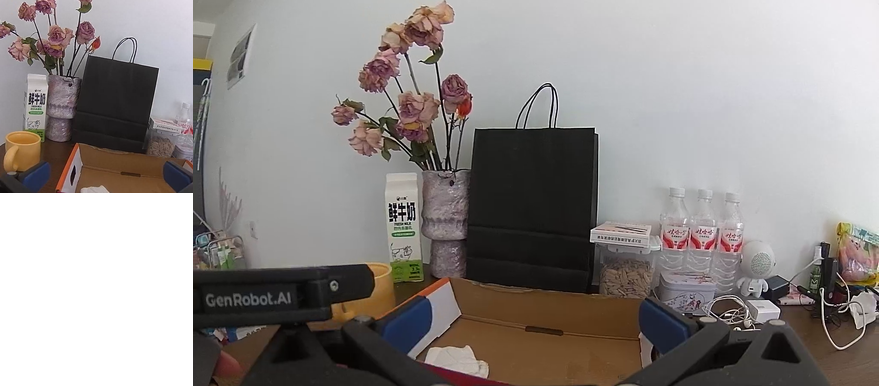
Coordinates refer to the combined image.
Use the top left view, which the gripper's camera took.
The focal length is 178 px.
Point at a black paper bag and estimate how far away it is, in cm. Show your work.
Position in the image: (115, 104)
Edges: (81, 86), (153, 99)
Apparent span = √((153 - 81)² + (99 - 86)²) = 73 px
Real span ≈ 25.2 cm
Distance from the camera = focal length · real span / apparent span = 178 · 25.2 / 73 = 61.4 cm
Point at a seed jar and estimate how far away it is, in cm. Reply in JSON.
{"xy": [160, 146], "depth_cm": 61.9}
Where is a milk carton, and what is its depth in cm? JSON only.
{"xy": [35, 105], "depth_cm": 56.5}
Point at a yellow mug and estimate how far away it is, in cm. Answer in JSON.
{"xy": [22, 153], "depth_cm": 38.6}
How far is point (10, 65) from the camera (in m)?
0.71
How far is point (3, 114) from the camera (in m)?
0.75
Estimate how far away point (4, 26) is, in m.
0.49
